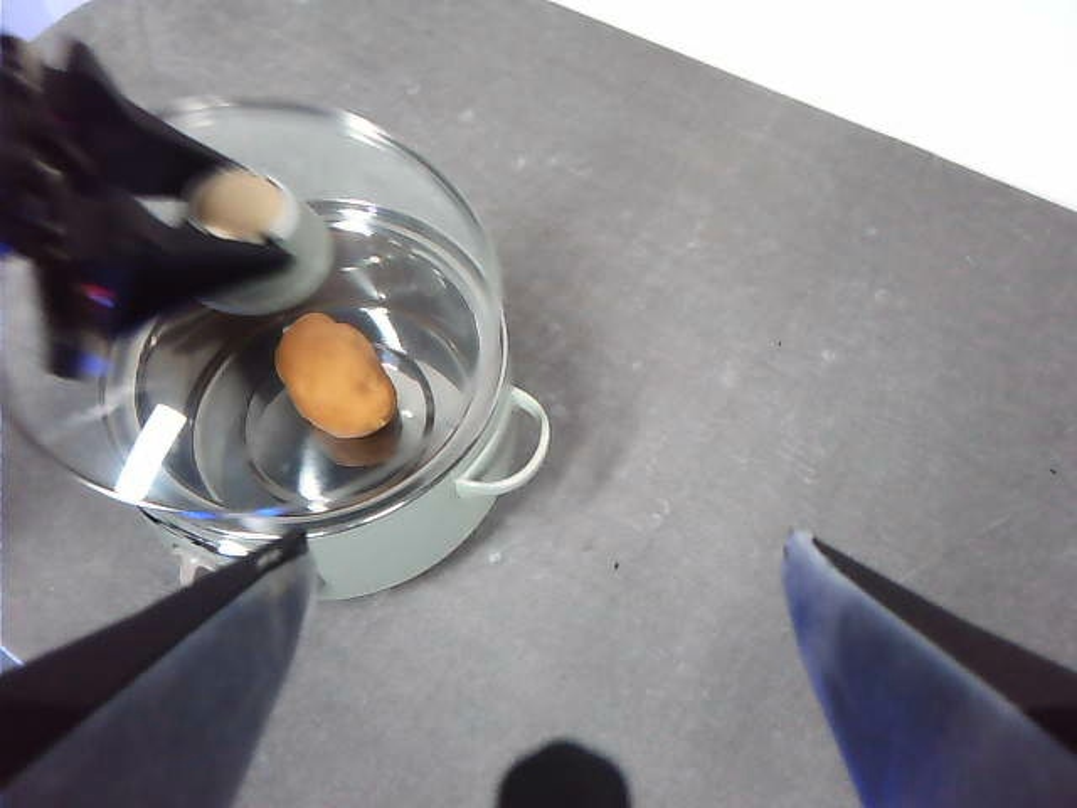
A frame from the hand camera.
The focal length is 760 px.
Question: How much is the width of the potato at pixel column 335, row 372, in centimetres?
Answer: Just about 5.9 cm.

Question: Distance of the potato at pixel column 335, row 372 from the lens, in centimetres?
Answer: Around 48.0 cm.

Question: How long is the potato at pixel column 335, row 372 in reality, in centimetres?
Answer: It comes to about 8.8 cm.

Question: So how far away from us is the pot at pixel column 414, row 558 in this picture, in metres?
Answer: It's roughly 0.467 m from the lens.

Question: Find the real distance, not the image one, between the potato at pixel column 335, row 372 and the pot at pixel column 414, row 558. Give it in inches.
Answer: Around 5.0 in.

